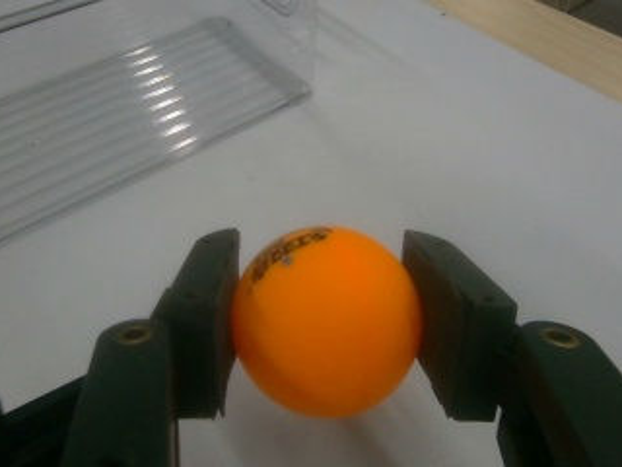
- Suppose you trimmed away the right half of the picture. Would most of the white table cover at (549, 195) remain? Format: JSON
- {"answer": "no"}
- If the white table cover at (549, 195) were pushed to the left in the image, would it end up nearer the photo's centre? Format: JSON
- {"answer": "yes"}
